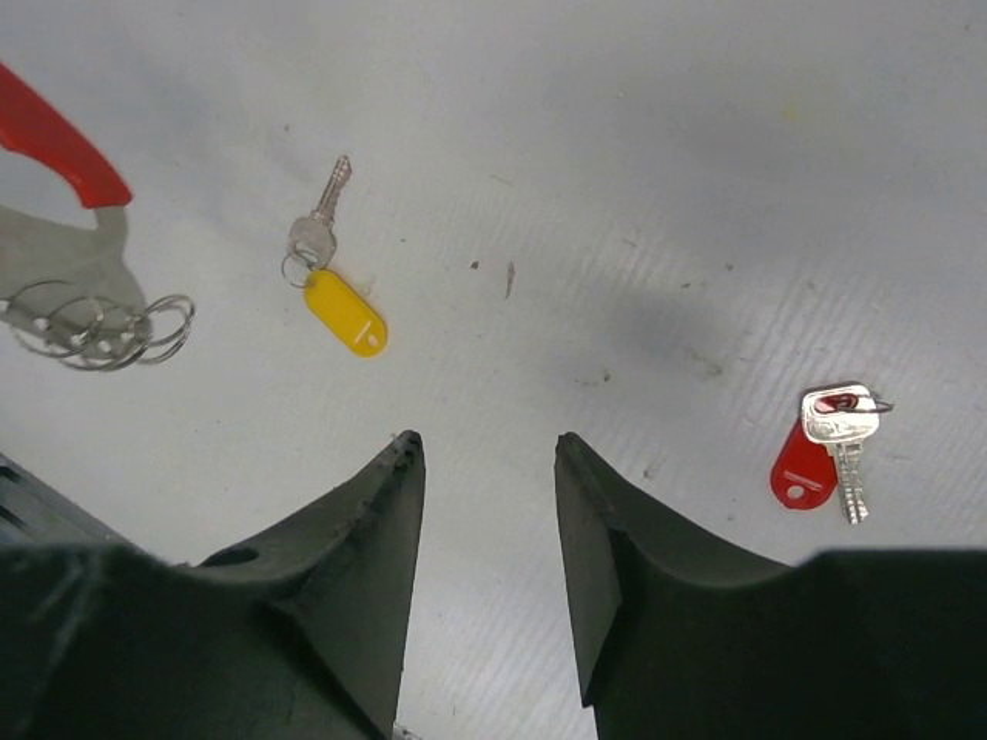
<question>Someone sharing the camera's viewpoint is told to glance toward the yellow-tagged key at 333,301. With 12 o'clock straight ahead, should they glance nearer 3 o'clock or 9 o'clock?</question>
<answer>9 o'clock</answer>
<question>Of the two ends of the x-interval covering the yellow-tagged key at 333,301 and the red-tagged key at 804,477, which, left or right, is set by the yellow-tagged key at 333,301?</question>
<answer>left</answer>
<question>If air were blown at the small silver key at 841,430 from the photo's middle outward, which way would the small silver key at 841,430 be pushed, left or right?</question>
<answer>right</answer>
<question>After rotating the image 180 degrees, would the yellow-tagged key at 333,301 be shown higher than the small silver key at 841,430?</question>
<answer>no</answer>
<question>Which half of a mirrored copy of this photo contains the red-tagged key at 804,477, right or left?</question>
<answer>left</answer>
